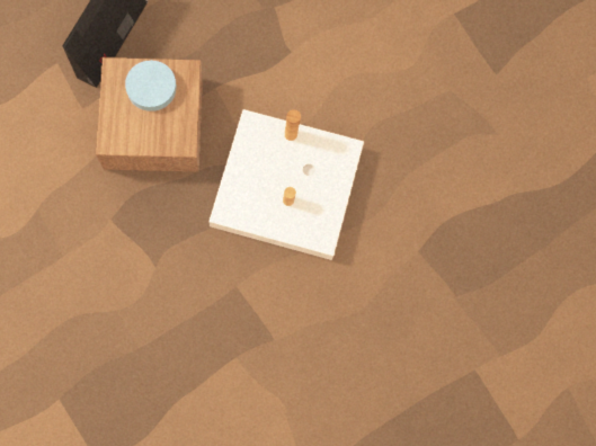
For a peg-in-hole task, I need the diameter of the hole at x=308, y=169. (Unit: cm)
1.0
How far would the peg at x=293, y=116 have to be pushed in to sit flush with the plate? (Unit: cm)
3.7
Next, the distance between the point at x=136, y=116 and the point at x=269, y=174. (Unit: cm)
11.4
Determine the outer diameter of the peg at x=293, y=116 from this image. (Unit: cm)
1.1
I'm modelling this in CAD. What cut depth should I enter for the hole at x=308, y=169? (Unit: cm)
0.5
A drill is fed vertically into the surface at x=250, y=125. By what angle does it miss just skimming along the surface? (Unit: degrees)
90
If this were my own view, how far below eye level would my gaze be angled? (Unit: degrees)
74
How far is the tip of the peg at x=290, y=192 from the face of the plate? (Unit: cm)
2.1
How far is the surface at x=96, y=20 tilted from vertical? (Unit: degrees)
19
